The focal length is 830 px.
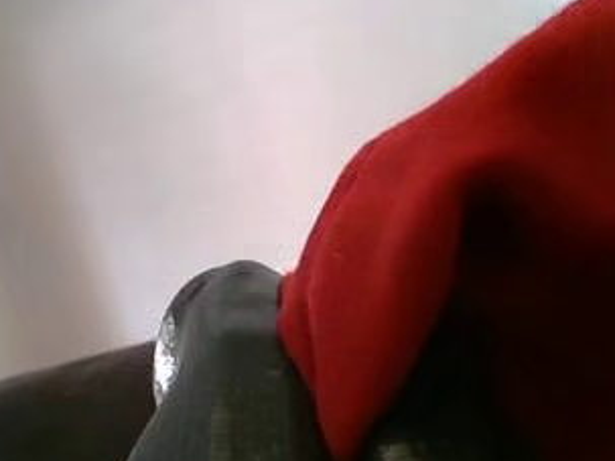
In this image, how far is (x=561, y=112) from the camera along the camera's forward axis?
0.209 ft

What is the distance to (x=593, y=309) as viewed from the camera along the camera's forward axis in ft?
0.236

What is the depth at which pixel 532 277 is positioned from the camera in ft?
0.231

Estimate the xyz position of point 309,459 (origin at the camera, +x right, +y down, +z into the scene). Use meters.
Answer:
(0.000, 0.016, 0.055)

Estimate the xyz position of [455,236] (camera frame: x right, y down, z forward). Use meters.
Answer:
(0.011, 0.001, 0.063)

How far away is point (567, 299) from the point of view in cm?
7.1

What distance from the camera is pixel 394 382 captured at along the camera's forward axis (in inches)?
2.38

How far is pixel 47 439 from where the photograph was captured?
75.5 cm

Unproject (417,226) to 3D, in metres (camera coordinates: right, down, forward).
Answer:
(0.008, 0.000, 0.062)

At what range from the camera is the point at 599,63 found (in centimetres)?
6.4

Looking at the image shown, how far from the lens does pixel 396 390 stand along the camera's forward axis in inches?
2.39

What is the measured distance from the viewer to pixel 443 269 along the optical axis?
6.2 centimetres
